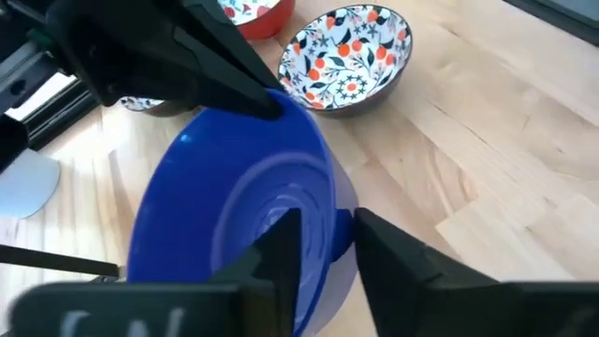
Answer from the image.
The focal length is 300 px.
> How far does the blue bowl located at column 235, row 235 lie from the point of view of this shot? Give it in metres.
roughly 0.171 m
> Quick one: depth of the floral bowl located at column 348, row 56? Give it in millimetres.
roughly 314 mm
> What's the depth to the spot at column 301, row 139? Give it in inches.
roughly 5.8 in
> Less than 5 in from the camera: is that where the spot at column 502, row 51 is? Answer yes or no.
no
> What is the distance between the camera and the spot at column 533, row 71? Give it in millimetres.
roughly 258 mm
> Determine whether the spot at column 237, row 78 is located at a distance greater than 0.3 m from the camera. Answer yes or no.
no
